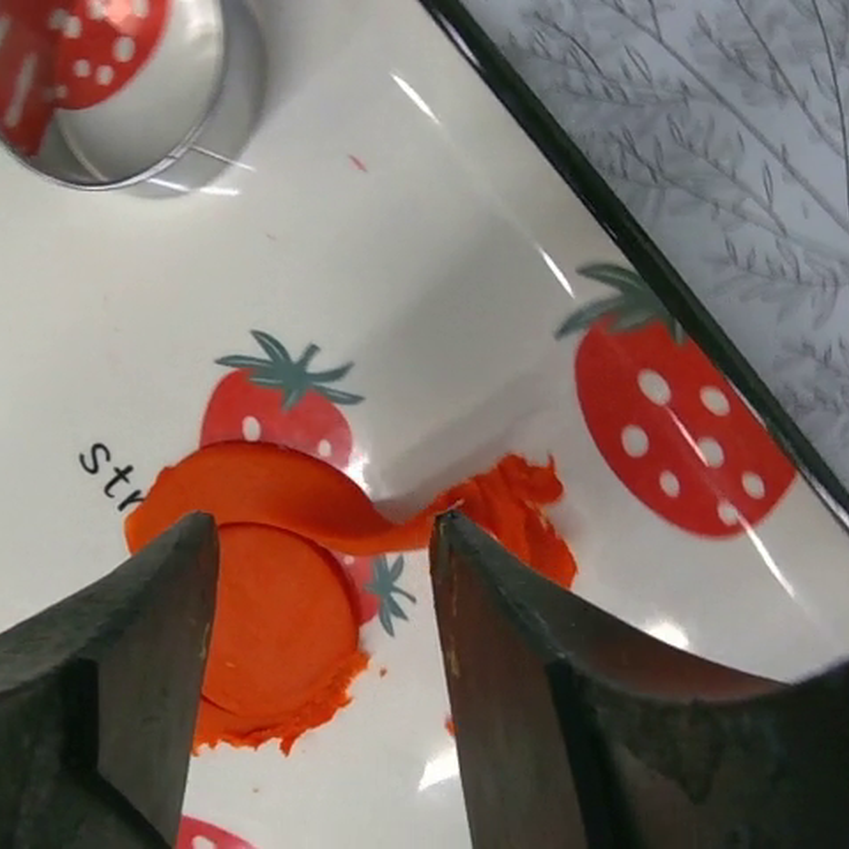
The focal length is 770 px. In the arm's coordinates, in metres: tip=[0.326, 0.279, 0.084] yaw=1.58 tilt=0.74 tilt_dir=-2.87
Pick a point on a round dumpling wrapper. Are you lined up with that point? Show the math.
Round dumpling wrapper: pixel (278, 619)
Spot straight below the gripper: (387, 454)
Offset right in the picture ≈ -0.033 m
Offset up in the picture ≈ -0.053 m
Picture right, in the arm's axes = (cos(yaw), sin(yaw)) = (cos(1.58), sin(1.58)) = (-0.009, 1.000)
Picture up, in the arm's axes = (-sin(yaw), cos(yaw)) = (-1.000, -0.009)
Move = offset right · picture right + offset up · picture up = -0.033 · (-0.009, 1.000) + (-0.053) · (-1.000, -0.009) = (0.053, -0.033) m
New position = tip + move = (0.326, 0.279) + (0.053, -0.033) = (0.379, 0.246) m
Length of the move = √(0.053² + (-0.033)²) = 0.062 m
Lined up (within 0.02 m)? 0.062 ≥ 0.02, so no
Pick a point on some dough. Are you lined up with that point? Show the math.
Dough: pixel (508, 504)
Spot straight below the gripper: (387, 454)
Offset right in the picture ≈ 0.035 m
Offset up in the picture ≈ -0.012 m
Picture right, in the arm's axes = (cos(yaw), sin(yaw)) = (cos(1.58), sin(1.58)) = (-0.009, 1.000)
Picture up, in the arm's axes = (-sin(yaw), cos(yaw)) = (-1.000, -0.009)
Move = offset right · picture right + offset up · picture up = 0.035 · (-0.009, 1.000) + (-0.012) · (-1.000, -0.009) = (0.012, 0.035) m
New position = tip + move = (0.326, 0.279) + (0.012, 0.035) = (0.338, 0.314) m
Length of the move = √(0.012² + 0.035²) = 0.037 m
Lined up (within 0.02 m)? 0.037 ≥ 0.02, so no
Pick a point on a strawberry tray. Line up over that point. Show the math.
Strawberry tray: pixel (101, 352)
Spot straight below the gripper: (387, 454)
Offset right in the picture ≈ -0.089 m
Offset up in the picture ≈ 0.029 m
Picture right, in the arm's axes = (cos(yaw), sin(yaw)) = (cos(1.58), sin(1.58)) = (-0.009, 1.000)
Picture up, in the arm's axes = (-sin(yaw), cos(yaw)) = (-1.000, -0.009)
Move = offset right · picture right + offset up · picture up = -0.089 · (-0.009, 1.000) + 0.029 · (-1.000, -0.009) = (-0.028, -0.089) m
New position = tip + move = (0.326, 0.279) + (-0.028, -0.089) = (0.298, 0.190) m
Length of the move = √((-0.028)² + (-0.089)²) = 0.093 m
Lined up to begin with (within 0.02 m)? 0.093 ≥ 0.02, so no
